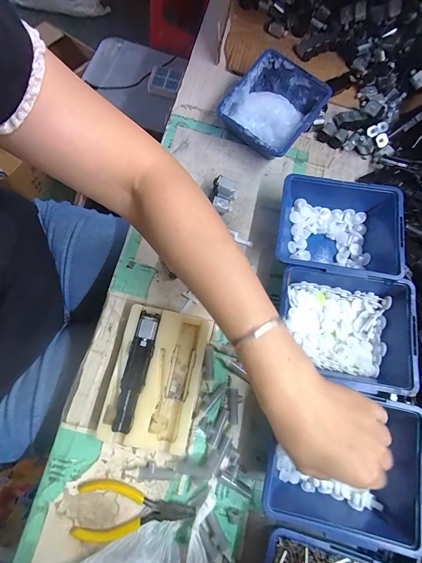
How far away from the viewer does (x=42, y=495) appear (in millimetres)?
281

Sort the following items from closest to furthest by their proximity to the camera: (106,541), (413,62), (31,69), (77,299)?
(31,69), (106,541), (77,299), (413,62)

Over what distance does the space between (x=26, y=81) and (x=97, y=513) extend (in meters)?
0.36

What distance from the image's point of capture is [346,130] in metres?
0.44

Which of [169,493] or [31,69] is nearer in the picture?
[31,69]

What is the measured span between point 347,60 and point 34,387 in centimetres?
68.2

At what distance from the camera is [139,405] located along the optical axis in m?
0.29

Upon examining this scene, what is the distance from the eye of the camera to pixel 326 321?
346mm

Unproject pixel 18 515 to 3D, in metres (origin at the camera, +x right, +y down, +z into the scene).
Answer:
(-0.396, 0.482, 0.590)

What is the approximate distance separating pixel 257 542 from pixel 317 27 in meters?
0.73

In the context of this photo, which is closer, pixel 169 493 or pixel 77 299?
pixel 169 493

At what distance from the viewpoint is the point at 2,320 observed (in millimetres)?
288

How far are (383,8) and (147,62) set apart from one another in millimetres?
730

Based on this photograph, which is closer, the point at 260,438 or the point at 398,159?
the point at 260,438

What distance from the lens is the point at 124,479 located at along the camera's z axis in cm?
29.1

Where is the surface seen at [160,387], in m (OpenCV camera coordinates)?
(-0.053, 0.111, 0.301)

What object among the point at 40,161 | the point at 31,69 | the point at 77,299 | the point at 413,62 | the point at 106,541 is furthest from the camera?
the point at 413,62

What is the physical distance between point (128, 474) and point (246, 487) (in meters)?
0.12

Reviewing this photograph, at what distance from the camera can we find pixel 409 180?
1.358 feet

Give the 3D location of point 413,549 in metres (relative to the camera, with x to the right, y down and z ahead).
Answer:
(0.172, 0.227, 0.243)

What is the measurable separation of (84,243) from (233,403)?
0.29m

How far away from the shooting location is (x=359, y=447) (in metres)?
0.21

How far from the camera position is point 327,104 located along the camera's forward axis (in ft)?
1.46
